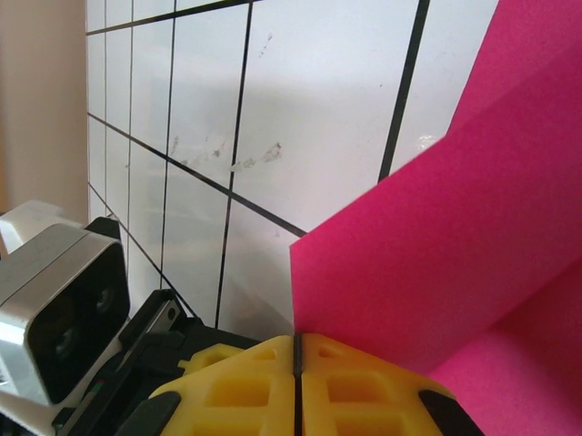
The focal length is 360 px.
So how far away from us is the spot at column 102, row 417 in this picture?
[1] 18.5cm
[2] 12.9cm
2

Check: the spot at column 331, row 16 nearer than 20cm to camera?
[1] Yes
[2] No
1

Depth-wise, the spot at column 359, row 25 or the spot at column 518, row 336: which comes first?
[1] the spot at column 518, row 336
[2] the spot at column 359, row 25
1

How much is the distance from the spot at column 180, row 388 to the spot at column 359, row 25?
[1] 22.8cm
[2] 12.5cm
2

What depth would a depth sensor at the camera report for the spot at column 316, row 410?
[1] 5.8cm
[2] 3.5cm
1

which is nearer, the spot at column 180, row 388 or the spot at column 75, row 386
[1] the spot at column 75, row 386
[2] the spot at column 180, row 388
2

